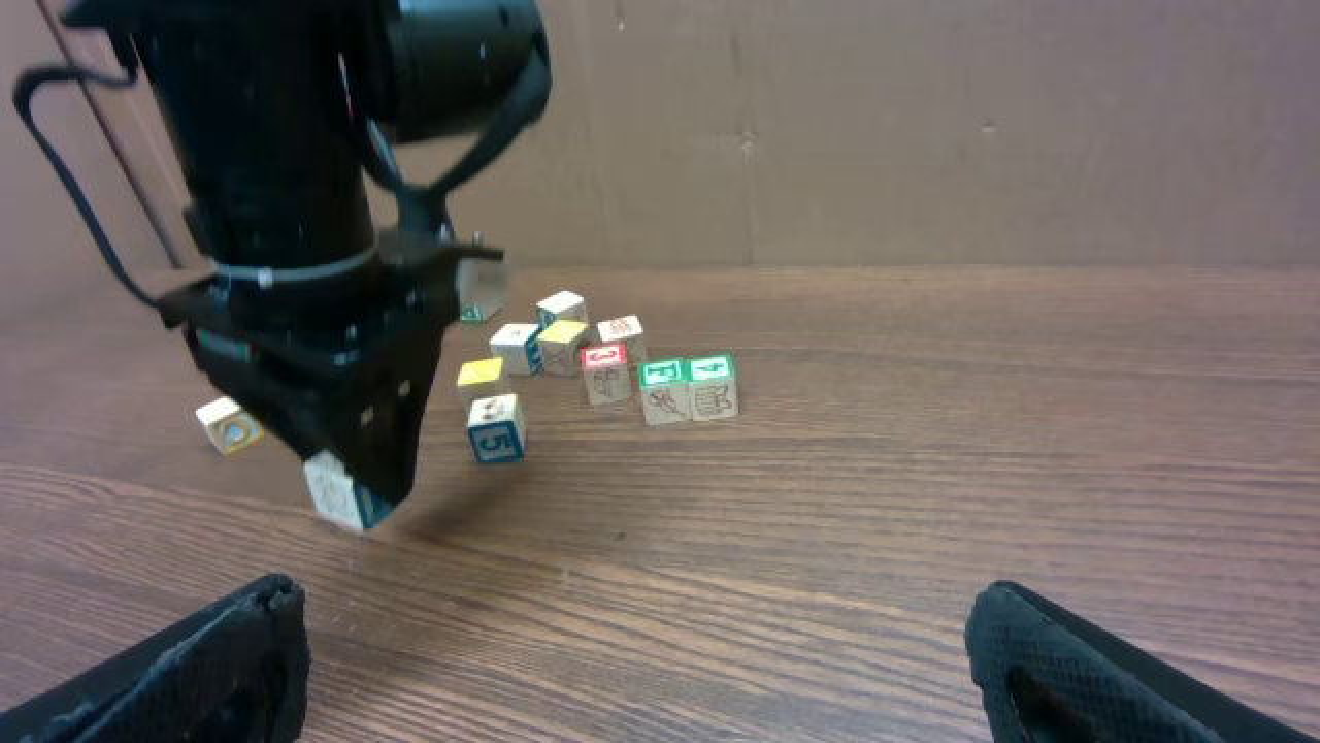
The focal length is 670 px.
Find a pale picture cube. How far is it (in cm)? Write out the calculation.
Location: (498, 424)
Edges: (497, 397), (497, 461)
Apparent size = 461 - 397 = 64 px
Actual size: about 4.1 cm
Depth = focal length * actual size / apparent size = 670 * 4.1 / 64 = 42.9 cm
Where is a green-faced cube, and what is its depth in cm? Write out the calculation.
Location: (712, 378)
Edges: (710, 358), (715, 417)
Apparent size = sqrt((715 - 710)^2 + (417 - 358)^2) = 59 px
Actual size: about 3.8 cm
Depth = focal length * actual size / apparent size = 670 * 3.8 / 59 = 43.2 cm
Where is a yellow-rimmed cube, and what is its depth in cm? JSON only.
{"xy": [483, 382], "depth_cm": 45.8}
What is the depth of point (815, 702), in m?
0.261
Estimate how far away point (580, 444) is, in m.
0.431
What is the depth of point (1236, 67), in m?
0.451
